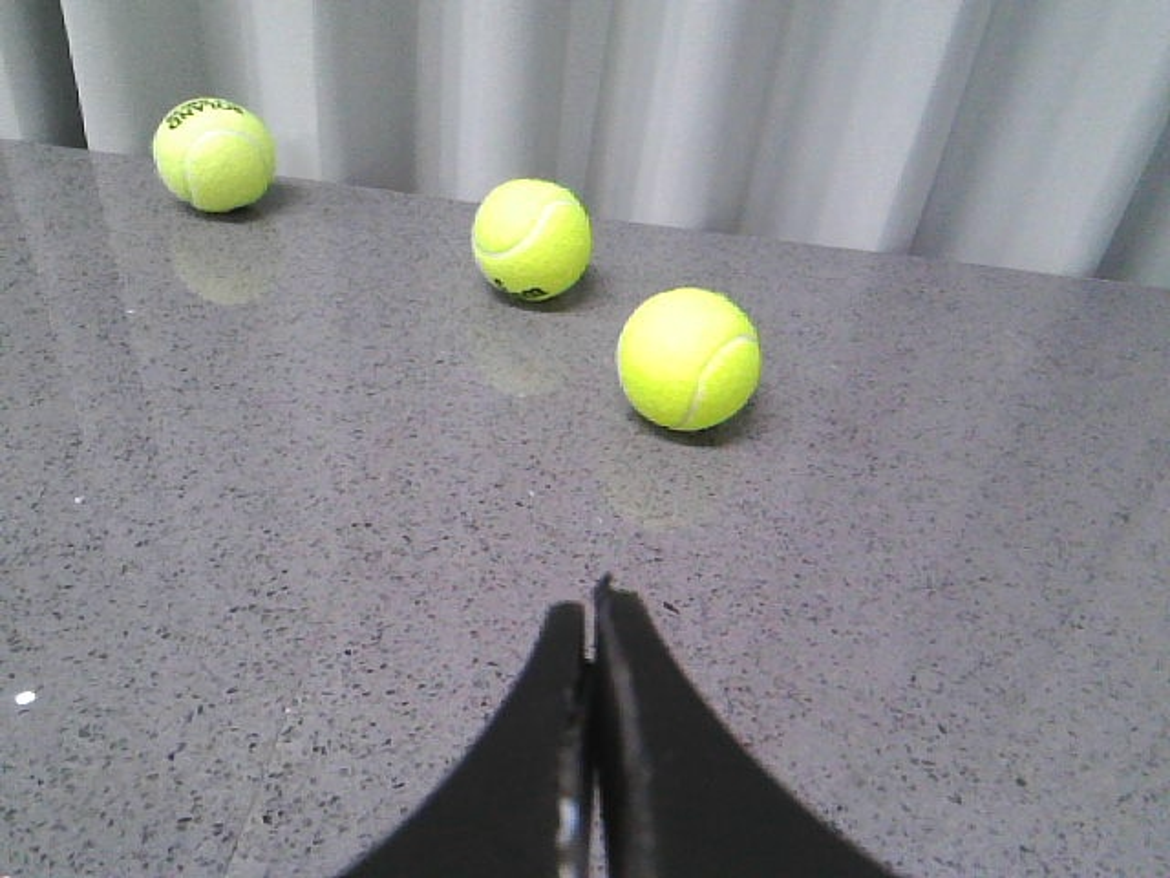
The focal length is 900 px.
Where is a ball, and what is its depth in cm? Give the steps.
Pixel: (688, 346)
Edge pixels: (621, 376), (757, 342)
Size in pixels = sqrt((757 - 621)**2 + (376 - 342)**2) = 140 px
Physical size ~ 6.3 cm
Distance = focal length * physical size / size in pixels = 900 * 6.3 / 140 = 40.5 cm
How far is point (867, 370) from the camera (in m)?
0.494
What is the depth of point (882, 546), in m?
0.375
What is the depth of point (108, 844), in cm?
24.2
